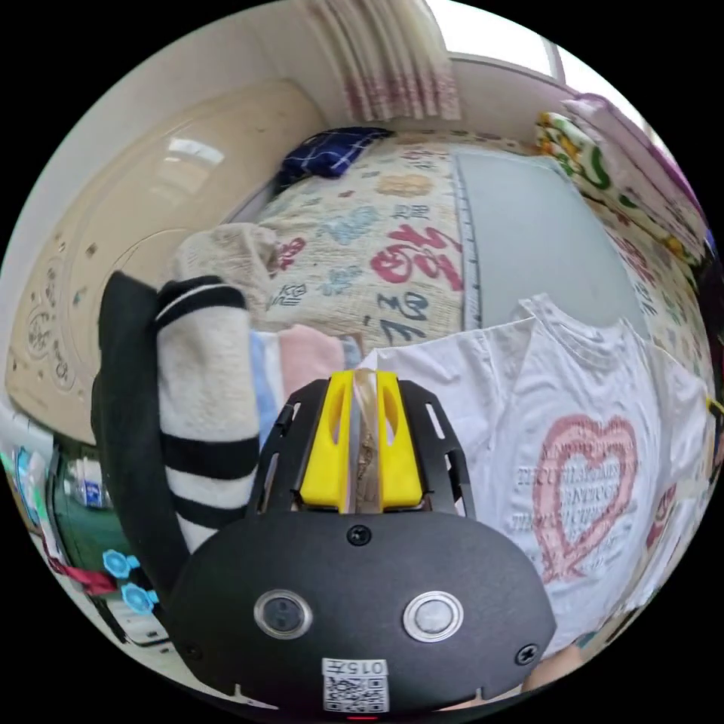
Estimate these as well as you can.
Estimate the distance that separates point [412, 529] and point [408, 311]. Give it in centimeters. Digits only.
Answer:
42.4
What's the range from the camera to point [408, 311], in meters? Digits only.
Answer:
0.429
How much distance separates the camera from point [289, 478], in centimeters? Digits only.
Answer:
6.5
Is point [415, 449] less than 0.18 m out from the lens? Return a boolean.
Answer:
true
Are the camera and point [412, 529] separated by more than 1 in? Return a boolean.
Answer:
true
